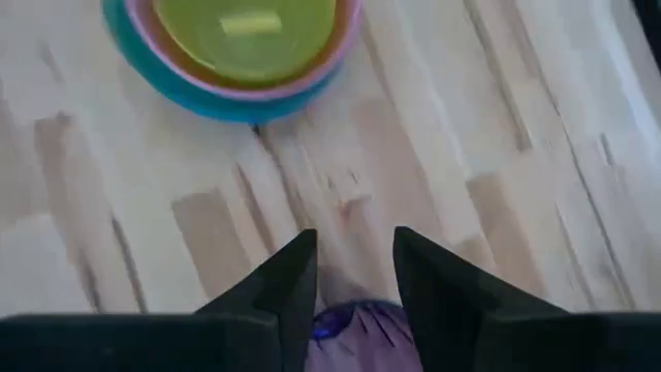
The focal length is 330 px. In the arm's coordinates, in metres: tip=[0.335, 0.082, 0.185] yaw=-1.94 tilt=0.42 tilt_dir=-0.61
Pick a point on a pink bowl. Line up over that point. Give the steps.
Pink bowl: pixel (200, 76)
Spot straight below the gripper: (320, 217)
Offset right in the image ~ -0.084 m
Offset up in the image ~ 0.093 m
Image right, in the arm's axes = (cos(yaw), sin(yaw)) = (cos(-1.94), sin(-1.94)) = (-0.361, -0.933)
Image up, in the arm's axes = (-sin(yaw), cos(yaw)) = (0.933, -0.361)
Move = offset right * image right + offset up * image up = -0.084 * (-0.361, -0.933) + 0.093 * (0.933, -0.361) = (0.117, 0.045) m
New position = tip + move = (0.335, 0.082) + (0.117, 0.045) = (0.452, 0.127) m
Distance to move = sqrt(0.117**2 + 0.045**2) = 0.125 m
Lined up to begin with (within 0.02 m)? 0.125 >= 0.02, so no
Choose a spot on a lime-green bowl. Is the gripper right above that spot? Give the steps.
Lime-green bowl: pixel (283, 32)
Spot straight below the gripper: (320, 217)
Offset right in the image ~ -0.033 m
Offset up in the image ~ 0.134 m
Image right, in the arm's axes = (cos(yaw), sin(yaw)) = (cos(-1.94), sin(-1.94)) = (-0.361, -0.933)
Image up, in the arm's axes = (-sin(yaw), cos(yaw)) = (0.933, -0.361)
Move = offset right * image right + offset up * image up = -0.033 * (-0.361, -0.933) + 0.134 * (0.933, -0.361) = (0.137, -0.018) m
New position = tip + move = (0.335, 0.082) + (0.137, -0.018) = (0.472, 0.064) m
Distance to move = sqrt(0.137**2 + (-0.018)**2) = 0.138 m
Lined up (within 0.02 m)? 0.138 >= 0.02, so no
